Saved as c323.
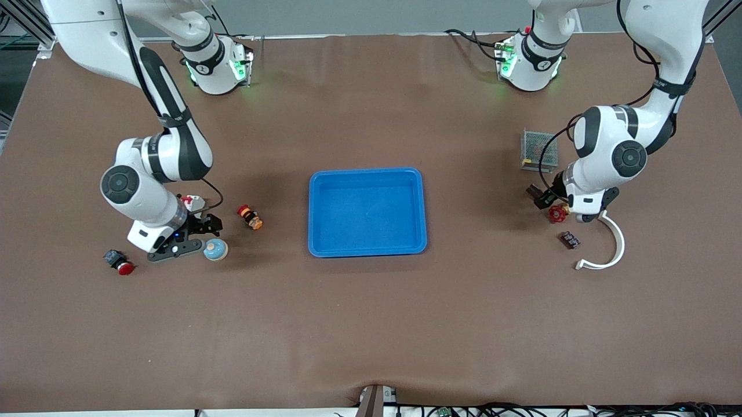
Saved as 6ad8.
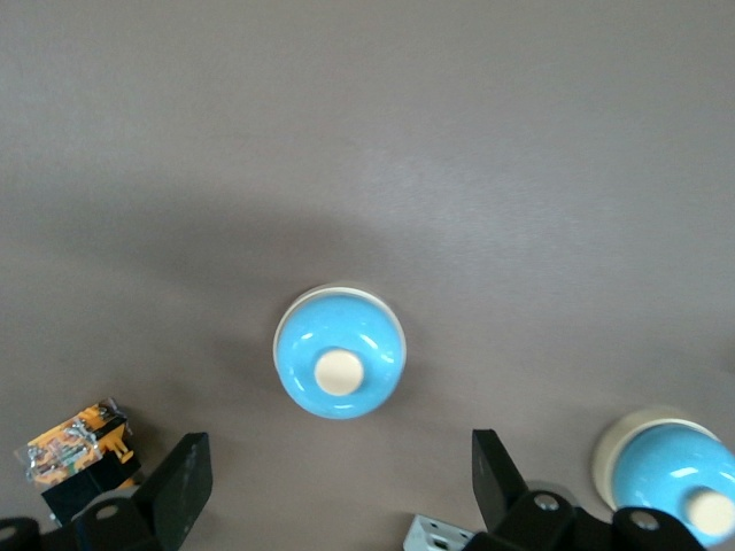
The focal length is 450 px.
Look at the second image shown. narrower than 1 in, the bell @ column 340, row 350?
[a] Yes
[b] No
b

